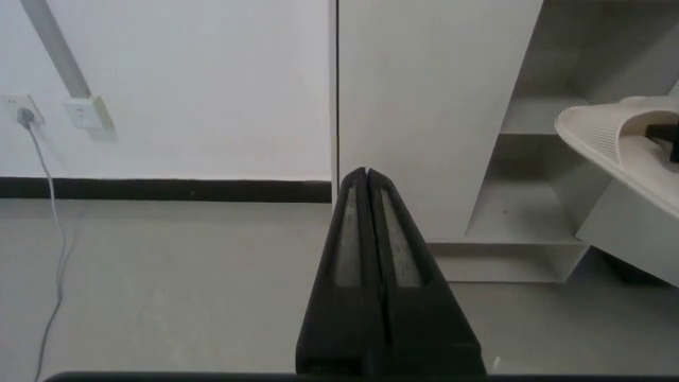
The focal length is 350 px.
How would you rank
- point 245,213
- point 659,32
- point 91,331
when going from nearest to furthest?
point 659,32 < point 91,331 < point 245,213

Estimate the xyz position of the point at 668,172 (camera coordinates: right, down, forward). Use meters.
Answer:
(0.282, -0.018, 0.292)

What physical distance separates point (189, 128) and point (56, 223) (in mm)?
376

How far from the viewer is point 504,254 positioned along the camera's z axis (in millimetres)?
689

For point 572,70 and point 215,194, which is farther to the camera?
point 215,194

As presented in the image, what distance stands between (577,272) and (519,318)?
0.588ft

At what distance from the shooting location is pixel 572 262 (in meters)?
0.605

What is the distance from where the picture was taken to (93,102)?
0.655 m

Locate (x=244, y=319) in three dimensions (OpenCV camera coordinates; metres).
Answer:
(-0.164, 0.222, 0.608)

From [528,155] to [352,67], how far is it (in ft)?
1.555

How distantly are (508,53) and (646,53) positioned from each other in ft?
0.759

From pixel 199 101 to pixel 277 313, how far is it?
42.5cm

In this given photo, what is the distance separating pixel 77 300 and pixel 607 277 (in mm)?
1012

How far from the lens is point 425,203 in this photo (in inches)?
20.72

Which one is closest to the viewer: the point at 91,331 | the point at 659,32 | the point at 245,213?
the point at 659,32

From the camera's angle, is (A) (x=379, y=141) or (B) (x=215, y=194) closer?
(A) (x=379, y=141)

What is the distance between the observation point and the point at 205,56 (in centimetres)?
62.1

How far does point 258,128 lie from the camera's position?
0.702 metres

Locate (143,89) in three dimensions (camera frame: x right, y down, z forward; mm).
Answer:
(-368, -197, 657)

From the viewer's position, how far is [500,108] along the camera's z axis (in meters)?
0.429

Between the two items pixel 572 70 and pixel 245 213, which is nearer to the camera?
pixel 572 70

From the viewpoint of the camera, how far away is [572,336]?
1.958 ft

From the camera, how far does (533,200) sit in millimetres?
614
